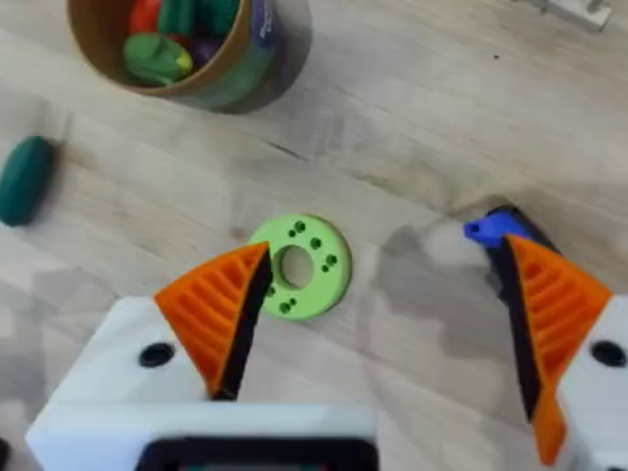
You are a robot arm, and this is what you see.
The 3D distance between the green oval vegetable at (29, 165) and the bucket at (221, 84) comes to 224 millimeters.
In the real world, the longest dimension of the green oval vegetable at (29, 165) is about 87 millimeters.
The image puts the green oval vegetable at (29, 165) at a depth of 438 millimeters.
